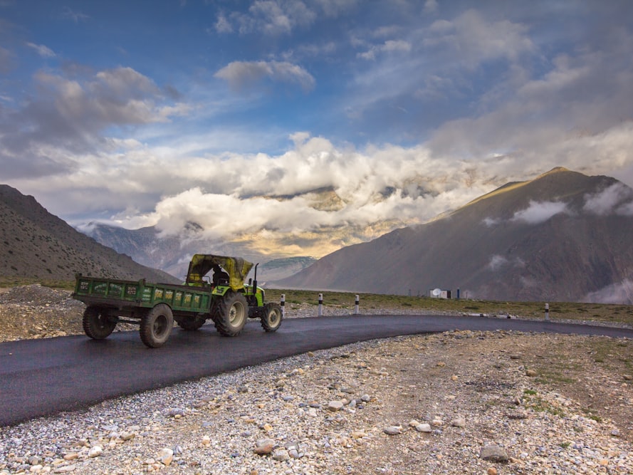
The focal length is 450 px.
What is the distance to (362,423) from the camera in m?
6.65

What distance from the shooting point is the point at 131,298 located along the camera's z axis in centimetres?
1233

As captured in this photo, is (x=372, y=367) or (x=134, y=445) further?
(x=372, y=367)

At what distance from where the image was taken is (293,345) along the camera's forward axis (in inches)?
550

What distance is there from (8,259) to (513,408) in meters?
90.0

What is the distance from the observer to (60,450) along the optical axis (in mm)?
5285

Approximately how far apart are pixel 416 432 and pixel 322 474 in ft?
6.48

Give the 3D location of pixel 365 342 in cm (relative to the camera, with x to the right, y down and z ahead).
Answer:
(172, 367, 1574)

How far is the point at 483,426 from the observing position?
660 cm

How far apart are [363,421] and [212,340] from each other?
8793 mm

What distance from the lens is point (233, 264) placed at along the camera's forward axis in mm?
16388

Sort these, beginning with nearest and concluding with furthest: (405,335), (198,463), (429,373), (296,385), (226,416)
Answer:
(198,463) → (226,416) → (296,385) → (429,373) → (405,335)

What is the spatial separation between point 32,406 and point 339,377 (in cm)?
554

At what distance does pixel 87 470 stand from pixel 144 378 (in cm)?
423

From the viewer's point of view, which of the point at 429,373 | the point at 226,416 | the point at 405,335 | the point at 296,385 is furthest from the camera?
the point at 405,335

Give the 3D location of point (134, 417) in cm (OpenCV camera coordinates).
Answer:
(-265, 264, 658)

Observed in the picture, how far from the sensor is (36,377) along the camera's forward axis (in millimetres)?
8432

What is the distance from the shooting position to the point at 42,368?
9197 mm

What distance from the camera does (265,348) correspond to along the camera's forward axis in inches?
523

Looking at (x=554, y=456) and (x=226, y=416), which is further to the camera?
(x=226, y=416)

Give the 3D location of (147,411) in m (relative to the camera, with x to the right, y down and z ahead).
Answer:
(-2.59, 2.67, 6.92)

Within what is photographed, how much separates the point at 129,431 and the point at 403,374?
6.19m

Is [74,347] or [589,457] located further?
[74,347]
